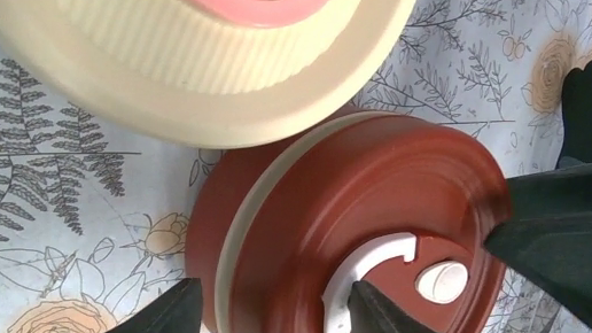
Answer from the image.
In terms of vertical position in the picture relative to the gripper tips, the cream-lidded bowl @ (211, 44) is further up.
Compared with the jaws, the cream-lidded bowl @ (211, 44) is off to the left.
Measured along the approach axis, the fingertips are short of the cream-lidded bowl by 0.02 metres.
